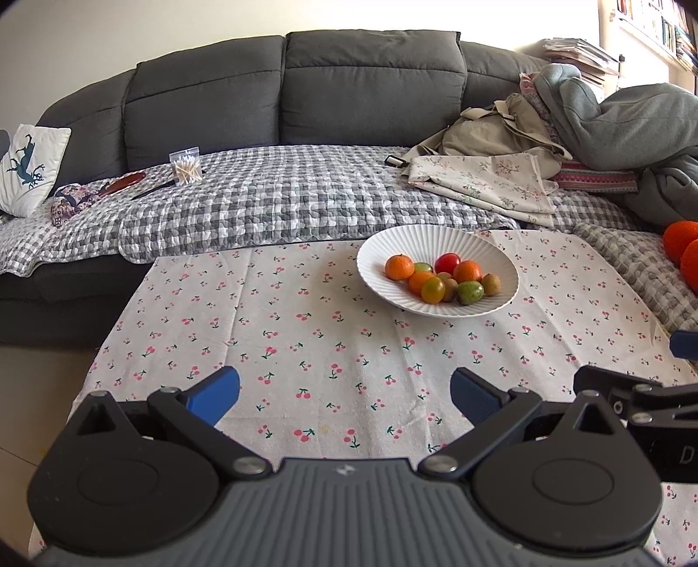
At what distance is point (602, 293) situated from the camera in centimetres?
38.4

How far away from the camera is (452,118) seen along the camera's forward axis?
0.859 meters

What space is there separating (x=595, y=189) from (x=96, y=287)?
114.7 centimetres

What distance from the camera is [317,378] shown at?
31.6 cm

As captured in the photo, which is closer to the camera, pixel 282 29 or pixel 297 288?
pixel 297 288

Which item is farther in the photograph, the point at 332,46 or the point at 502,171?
the point at 332,46

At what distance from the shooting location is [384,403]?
287 mm

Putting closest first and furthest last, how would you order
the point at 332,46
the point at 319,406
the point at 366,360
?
1. the point at 319,406
2. the point at 366,360
3. the point at 332,46

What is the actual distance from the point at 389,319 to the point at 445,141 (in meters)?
0.661

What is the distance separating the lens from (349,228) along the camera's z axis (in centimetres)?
52.0

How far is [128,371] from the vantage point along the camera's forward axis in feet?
1.018

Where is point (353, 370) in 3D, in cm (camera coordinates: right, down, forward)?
(0.8, 7.7, 32.1)

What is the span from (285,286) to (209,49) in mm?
1007

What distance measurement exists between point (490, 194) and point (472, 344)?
0.367 m

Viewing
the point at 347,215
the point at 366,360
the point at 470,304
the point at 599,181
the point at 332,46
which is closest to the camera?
the point at 366,360

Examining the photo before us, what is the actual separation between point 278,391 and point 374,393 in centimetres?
9.4

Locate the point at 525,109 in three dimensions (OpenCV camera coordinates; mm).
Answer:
(489, -499, 678)

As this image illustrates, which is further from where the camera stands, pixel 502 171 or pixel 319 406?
pixel 502 171

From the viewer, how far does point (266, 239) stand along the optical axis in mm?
511

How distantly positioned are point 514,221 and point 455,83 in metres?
0.610

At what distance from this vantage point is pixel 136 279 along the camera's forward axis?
52.1 centimetres

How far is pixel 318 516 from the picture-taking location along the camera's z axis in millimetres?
47

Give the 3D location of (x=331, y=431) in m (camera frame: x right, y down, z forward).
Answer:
(-0.012, 0.121, 0.267)
